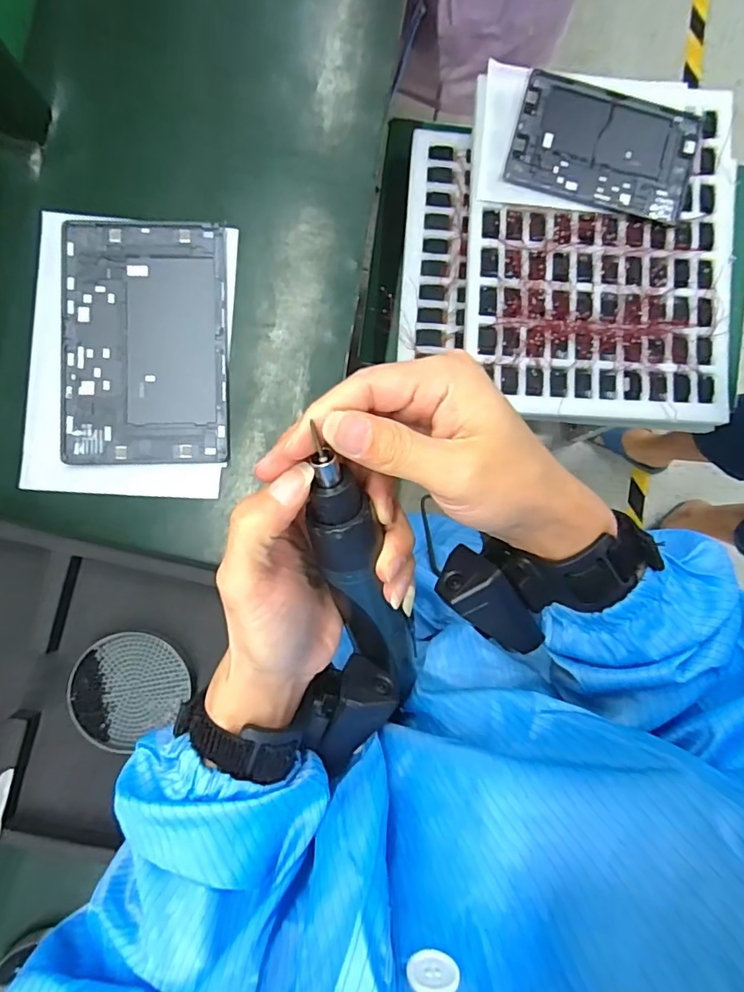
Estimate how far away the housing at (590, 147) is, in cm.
74.3
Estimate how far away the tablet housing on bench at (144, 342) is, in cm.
54.6
